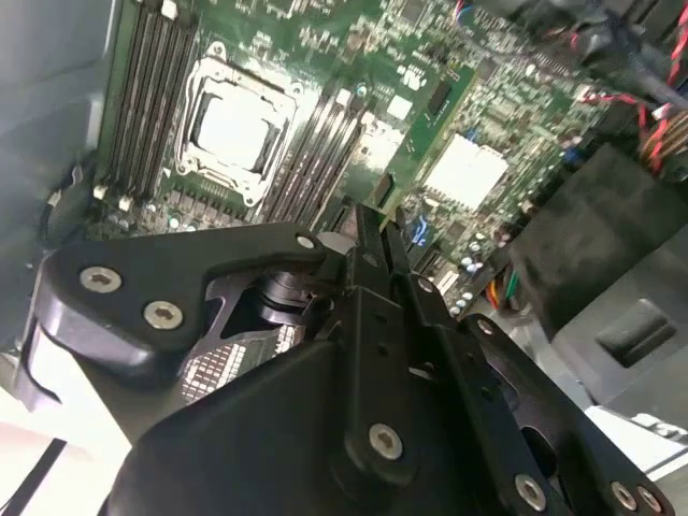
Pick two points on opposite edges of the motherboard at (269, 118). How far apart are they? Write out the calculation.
Physical size ≈ 31.8 cm
Opposite edges: (110, 85), (552, 178)
Size in pixels = √((552 − 110)² + (178 − 85)²) = 452 px
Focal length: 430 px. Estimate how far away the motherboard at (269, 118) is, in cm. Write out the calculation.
Depth = focal length × physical size / size in pixels = 430 × 31.8 / 452 = 30.3 cm
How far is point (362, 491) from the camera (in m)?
0.061
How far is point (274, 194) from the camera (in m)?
0.329
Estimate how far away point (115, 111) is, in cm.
30.3
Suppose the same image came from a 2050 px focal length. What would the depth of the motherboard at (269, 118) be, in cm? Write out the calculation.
Depth = focal length × physical size / size in pixels = 2050 × 31.8 / 452 = 144.2 cm
